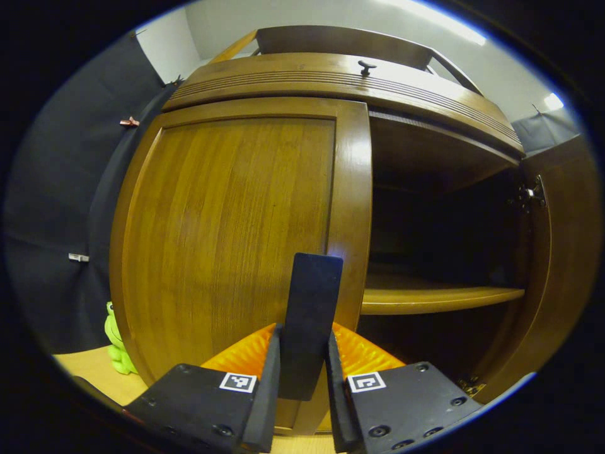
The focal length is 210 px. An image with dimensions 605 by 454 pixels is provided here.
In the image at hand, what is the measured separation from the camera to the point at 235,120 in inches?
7.01

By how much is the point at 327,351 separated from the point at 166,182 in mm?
222

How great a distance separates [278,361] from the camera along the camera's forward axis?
0.303 feet

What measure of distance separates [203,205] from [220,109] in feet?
0.43

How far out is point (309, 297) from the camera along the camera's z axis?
0.374 feet

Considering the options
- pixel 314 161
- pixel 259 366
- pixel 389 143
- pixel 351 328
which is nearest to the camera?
pixel 259 366

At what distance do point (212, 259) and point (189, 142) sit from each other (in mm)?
145

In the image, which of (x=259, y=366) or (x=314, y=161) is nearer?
(x=259, y=366)

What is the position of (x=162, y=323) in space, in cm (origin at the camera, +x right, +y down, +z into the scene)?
(-14.8, 11.6, 15.2)

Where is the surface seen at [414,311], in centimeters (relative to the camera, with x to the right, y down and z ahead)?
(11.1, 9.3, 16.0)

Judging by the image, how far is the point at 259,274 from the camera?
15.6 centimetres

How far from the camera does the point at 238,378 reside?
0.06 m

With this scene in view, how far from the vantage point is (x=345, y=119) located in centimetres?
16.9

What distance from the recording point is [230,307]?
0.503 ft

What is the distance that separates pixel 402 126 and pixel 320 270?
0.20m

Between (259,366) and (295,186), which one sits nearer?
(259,366)

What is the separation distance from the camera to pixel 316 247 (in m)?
0.16

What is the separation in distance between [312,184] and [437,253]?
0.41 metres

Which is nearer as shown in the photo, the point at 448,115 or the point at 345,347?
the point at 345,347

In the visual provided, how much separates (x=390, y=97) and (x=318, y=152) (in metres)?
0.13

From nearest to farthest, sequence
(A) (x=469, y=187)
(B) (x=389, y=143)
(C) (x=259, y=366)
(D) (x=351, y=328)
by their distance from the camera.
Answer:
(C) (x=259, y=366)
(D) (x=351, y=328)
(B) (x=389, y=143)
(A) (x=469, y=187)

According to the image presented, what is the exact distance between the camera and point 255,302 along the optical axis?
0.502ft

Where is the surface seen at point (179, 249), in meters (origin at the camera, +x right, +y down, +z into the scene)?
(-0.115, 0.023, 0.162)
